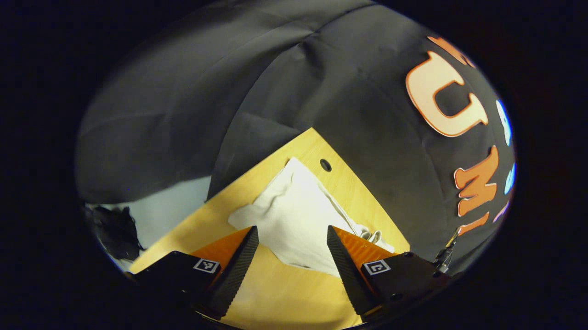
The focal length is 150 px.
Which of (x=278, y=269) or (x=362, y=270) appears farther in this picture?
(x=278, y=269)

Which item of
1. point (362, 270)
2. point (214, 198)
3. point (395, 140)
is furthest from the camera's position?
point (395, 140)

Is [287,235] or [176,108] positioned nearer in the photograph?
[287,235]

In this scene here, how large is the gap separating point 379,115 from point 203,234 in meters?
0.482

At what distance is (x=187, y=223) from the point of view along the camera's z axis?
0.167 metres

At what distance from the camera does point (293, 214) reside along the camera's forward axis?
0.291m

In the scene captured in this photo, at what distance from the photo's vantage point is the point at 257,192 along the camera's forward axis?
0.281 meters

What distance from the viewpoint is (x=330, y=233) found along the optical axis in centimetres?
13.4

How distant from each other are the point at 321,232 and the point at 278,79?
0.517m

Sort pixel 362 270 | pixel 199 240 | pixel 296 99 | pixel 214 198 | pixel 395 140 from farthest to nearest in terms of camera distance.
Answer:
pixel 296 99, pixel 395 140, pixel 214 198, pixel 199 240, pixel 362 270

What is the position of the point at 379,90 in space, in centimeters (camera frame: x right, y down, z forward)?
(21.7, -22.5, 27.5)

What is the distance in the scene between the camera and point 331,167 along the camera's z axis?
52.2 centimetres

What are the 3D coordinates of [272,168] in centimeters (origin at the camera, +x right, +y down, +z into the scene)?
(-5.1, 0.2, 34.3)

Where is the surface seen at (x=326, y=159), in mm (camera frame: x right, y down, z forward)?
(120, -35, 525)

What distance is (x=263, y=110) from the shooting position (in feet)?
1.658

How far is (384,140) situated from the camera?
35.5 cm

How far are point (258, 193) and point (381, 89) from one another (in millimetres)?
407

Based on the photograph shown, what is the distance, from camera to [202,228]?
0.584ft

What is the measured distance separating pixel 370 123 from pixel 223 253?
0.436m

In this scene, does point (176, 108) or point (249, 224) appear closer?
point (249, 224)

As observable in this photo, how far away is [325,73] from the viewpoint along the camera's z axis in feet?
1.054

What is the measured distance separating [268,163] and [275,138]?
241 millimetres

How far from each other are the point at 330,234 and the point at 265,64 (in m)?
0.536
